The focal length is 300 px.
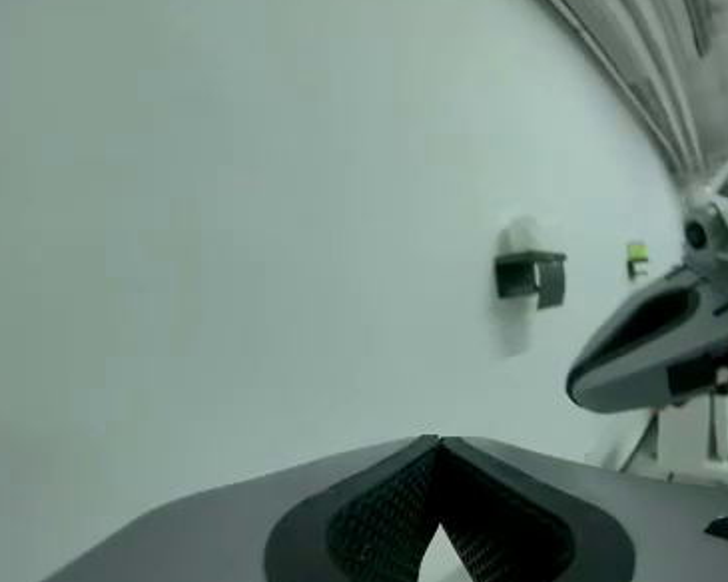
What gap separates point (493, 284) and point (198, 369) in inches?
23.03

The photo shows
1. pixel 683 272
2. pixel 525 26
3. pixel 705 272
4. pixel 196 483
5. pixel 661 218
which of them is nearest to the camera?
pixel 705 272

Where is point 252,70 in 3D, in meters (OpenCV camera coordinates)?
(-0.193, -0.347, 0.424)

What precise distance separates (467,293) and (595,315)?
0.70 meters

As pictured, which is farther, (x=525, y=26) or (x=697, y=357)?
(x=525, y=26)

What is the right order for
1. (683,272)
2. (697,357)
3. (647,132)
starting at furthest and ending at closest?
(647,132) > (683,272) > (697,357)

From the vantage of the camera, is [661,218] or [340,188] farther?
[661,218]

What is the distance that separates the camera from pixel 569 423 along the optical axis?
768 millimetres

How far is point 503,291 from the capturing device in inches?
25.12

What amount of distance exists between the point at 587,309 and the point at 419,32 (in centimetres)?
100.5

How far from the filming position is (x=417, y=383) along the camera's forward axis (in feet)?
1.74

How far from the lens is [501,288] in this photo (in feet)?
2.10

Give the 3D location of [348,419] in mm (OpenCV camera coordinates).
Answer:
(-30, 203, 465)

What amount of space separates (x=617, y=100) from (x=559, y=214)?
5.689 feet

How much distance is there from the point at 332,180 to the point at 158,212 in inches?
10.05

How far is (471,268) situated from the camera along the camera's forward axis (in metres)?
0.61

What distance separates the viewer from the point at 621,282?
1.07 metres

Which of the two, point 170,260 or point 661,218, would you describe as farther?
point 661,218

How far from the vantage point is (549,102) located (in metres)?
0.87

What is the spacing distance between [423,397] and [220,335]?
0.35 m

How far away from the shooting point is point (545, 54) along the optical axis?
0.92 metres

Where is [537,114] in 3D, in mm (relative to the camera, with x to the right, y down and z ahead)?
(559, -609, 818)

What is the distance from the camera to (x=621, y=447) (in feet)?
3.29
